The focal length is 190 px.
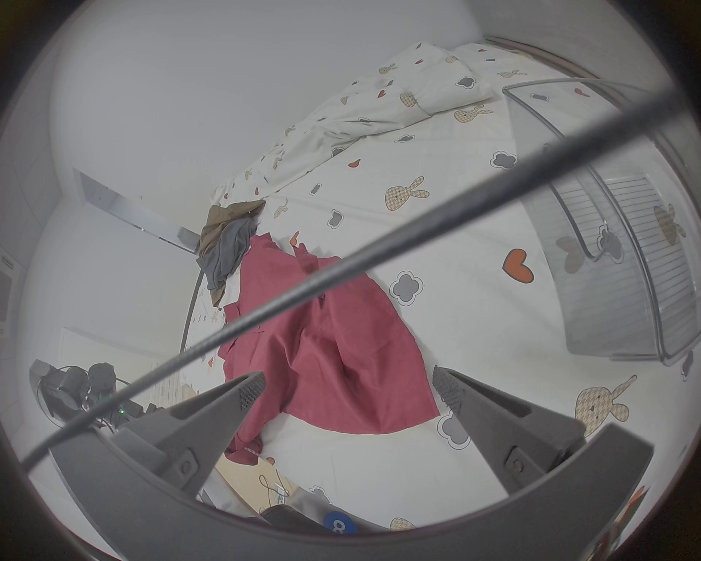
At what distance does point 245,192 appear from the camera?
0.945 m

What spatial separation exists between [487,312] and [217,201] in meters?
1.630

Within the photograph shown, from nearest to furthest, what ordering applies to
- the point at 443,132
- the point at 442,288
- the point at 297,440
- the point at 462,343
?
the point at 462,343, the point at 442,288, the point at 297,440, the point at 443,132

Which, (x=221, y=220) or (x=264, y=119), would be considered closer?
(x=221, y=220)

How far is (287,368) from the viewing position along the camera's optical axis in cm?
28.6

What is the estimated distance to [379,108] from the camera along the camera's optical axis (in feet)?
1.247

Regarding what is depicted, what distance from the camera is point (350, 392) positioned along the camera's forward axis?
0.689ft

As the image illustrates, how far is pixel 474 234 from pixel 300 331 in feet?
0.938

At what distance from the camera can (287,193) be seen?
0.645m

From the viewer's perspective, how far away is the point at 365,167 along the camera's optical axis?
0.408 metres

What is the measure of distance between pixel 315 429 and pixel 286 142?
3.377 ft

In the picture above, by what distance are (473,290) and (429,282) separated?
0.183 ft

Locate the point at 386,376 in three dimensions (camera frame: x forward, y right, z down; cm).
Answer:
(20.9, 4.5, 11.3)

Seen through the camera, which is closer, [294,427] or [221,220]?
[294,427]

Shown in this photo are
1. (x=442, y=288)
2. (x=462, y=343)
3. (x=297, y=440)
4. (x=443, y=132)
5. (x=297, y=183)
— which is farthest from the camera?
(x=297, y=183)

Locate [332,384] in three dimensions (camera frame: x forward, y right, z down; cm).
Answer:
(21.9, -2.1, 13.0)

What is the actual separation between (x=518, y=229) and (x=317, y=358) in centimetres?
31.3

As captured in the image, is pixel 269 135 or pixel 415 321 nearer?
pixel 415 321

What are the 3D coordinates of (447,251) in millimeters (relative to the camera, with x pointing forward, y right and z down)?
(234, 130, -40)

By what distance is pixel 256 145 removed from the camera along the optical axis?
3.145 ft

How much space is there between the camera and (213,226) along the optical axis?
27.06 inches

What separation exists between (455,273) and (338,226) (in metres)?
0.253

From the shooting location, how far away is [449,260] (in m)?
0.227
